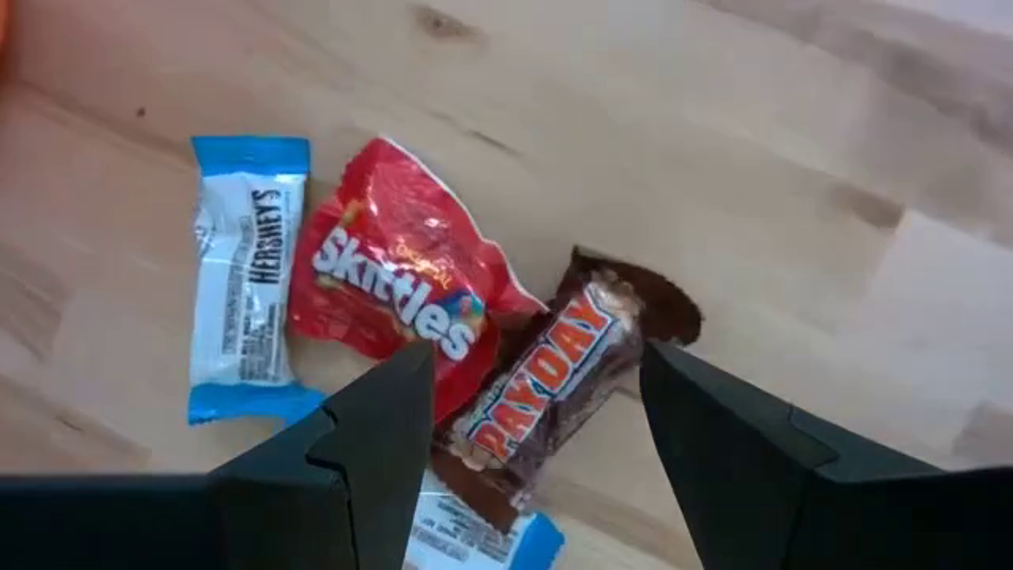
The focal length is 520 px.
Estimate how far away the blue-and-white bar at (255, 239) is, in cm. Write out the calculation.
True span ≈ 8.9 cm
Endpoints: (255, 135), (255, 415)
Apparent span = 415 − 135 = 280 px
Depth = focal length × true span / apparent span = 520 × 8.9 / 280 = 16.5 cm
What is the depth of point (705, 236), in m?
0.160
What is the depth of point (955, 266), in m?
0.153
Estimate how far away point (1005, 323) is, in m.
0.153
